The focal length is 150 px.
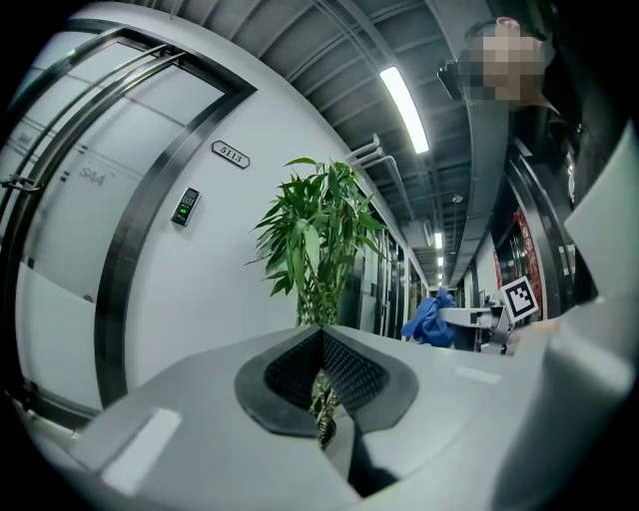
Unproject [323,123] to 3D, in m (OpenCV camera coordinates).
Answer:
(0.066, -1.722, 1.659)

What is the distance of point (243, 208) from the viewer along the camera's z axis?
0.811 m

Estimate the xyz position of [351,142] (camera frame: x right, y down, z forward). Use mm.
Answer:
(515, -1718, 2034)

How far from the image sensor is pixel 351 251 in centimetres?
66.0

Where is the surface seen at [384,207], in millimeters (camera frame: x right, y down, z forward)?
(1364, -923, 2915)

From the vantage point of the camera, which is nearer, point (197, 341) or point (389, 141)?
point (197, 341)

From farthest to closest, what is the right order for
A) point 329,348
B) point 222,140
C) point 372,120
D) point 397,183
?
point 397,183, point 372,120, point 222,140, point 329,348

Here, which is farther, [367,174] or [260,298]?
[367,174]

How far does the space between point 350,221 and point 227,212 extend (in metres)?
0.658

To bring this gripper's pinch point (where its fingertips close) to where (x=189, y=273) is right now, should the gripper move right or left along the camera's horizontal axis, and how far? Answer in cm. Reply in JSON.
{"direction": "left", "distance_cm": 60.7}

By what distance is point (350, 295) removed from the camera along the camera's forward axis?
1700mm

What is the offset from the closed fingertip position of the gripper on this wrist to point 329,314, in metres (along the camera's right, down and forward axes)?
(0.038, 0.215, 0.498)

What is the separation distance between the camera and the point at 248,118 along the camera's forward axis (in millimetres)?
851

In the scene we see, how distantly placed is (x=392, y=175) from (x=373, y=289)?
1821 millimetres

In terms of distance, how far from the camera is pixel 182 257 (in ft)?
1.806

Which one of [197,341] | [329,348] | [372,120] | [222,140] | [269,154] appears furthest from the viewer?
[372,120]

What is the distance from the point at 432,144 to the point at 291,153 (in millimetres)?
2212

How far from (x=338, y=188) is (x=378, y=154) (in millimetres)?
1695

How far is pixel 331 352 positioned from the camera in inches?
3.63

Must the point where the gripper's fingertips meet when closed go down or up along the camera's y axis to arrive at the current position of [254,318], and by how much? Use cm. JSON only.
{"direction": "down", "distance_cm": 32.7}

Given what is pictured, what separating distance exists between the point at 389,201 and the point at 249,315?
11.045 feet

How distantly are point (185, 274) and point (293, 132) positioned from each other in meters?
1.442

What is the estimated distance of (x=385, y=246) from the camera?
263.8 centimetres

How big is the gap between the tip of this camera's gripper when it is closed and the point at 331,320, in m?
0.563

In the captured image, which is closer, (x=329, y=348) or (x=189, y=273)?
(x=329, y=348)

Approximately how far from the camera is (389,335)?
2.526m

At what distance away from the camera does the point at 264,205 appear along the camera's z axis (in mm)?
920
